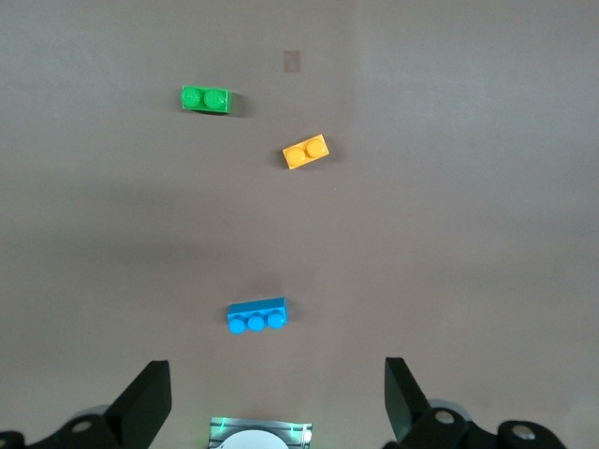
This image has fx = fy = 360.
Q: How much does the wrist need to advance for the fingertips to be even with the yellow block at x=306, y=152?
A: About 377 millimeters.
Q: Need to know: does aligning with the yellow block at x=306, y=152 require a leftward move of the jaws?
A: No.
